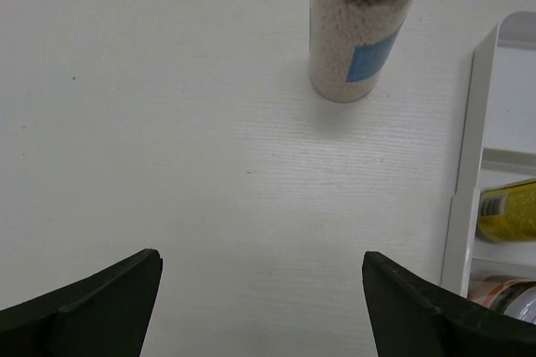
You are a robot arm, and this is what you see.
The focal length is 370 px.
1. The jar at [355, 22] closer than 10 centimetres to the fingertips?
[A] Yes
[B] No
B
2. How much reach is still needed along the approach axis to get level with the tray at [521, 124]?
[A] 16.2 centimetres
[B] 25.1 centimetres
A
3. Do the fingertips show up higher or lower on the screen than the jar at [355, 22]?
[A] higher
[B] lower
B
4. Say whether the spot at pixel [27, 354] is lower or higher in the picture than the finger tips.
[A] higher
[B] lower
B
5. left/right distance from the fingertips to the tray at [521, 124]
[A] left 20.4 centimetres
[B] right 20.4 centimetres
B
